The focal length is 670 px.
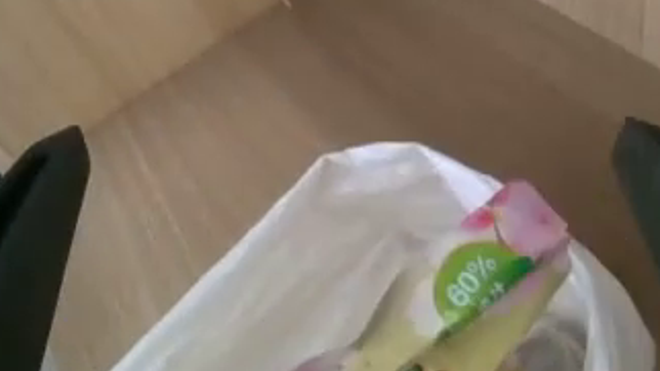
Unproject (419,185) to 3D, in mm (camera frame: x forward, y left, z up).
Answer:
(334, -44, 0)

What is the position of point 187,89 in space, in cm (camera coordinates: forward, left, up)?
(62.5, 13.6, 9.2)

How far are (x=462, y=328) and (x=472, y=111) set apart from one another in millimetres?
302

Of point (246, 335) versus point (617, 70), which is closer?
point (246, 335)

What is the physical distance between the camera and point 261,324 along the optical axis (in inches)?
13.75

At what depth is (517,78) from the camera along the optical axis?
0.51m

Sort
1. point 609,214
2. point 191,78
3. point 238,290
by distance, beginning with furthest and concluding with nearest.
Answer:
point 191,78 → point 609,214 → point 238,290

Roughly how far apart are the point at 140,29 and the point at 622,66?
1.321ft

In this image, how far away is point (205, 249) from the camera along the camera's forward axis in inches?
19.55

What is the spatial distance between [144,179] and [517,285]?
405 millimetres

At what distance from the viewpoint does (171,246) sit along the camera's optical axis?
509 millimetres

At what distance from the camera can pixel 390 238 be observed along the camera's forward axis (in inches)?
14.59

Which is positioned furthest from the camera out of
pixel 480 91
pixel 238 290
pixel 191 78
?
pixel 191 78

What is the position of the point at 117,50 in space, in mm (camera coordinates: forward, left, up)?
(600, 195, 125)

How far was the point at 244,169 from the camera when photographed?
0.54m

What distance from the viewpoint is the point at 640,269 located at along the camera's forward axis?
390 millimetres

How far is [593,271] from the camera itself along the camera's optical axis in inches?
10.39

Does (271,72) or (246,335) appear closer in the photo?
(246,335)

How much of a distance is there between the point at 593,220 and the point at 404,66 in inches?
8.26

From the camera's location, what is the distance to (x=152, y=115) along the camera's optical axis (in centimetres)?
61.5

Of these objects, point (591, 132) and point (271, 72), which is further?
point (271, 72)

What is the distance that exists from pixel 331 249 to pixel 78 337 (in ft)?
0.77

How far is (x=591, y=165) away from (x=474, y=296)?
0.842 feet
